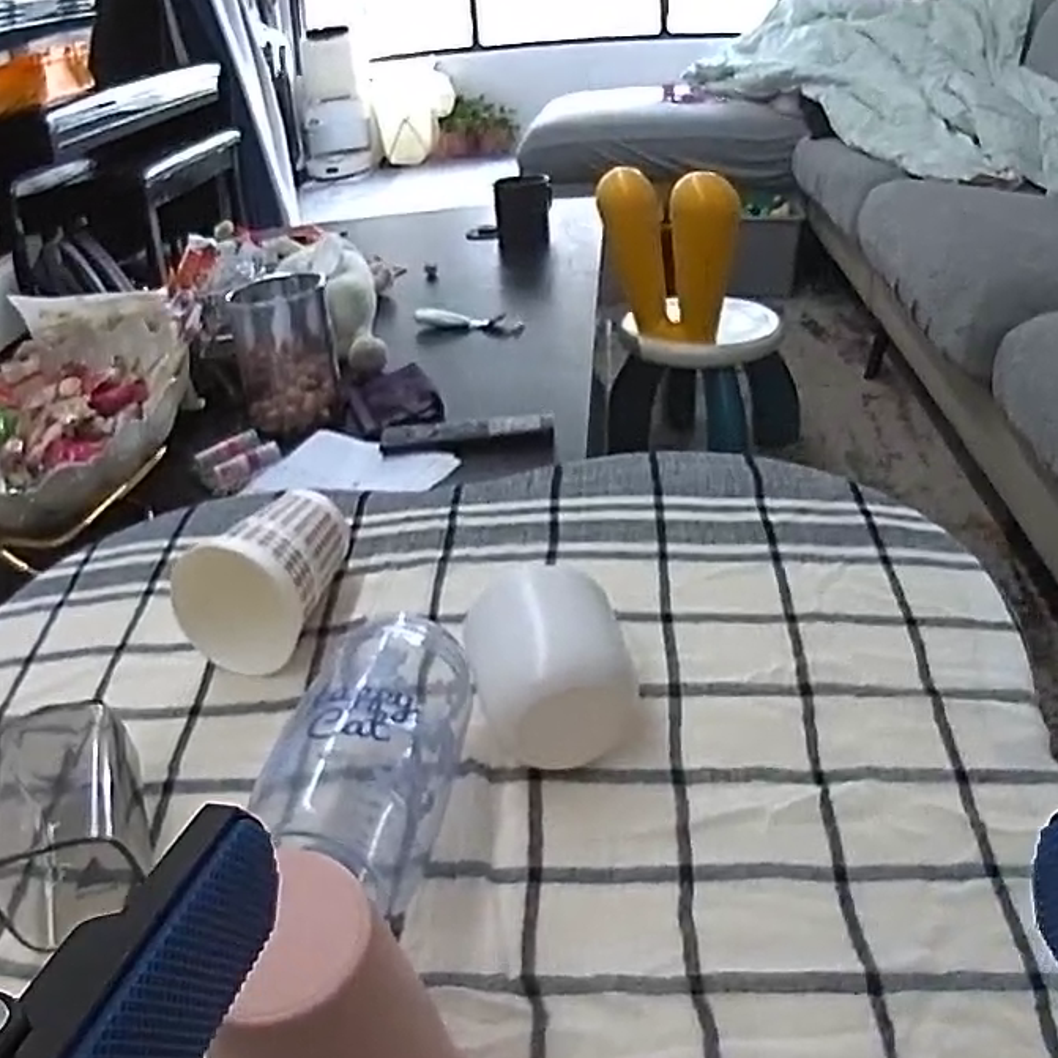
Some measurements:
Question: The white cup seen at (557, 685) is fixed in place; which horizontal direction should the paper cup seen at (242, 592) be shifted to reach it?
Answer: right

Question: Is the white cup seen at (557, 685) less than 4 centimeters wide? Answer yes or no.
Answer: No

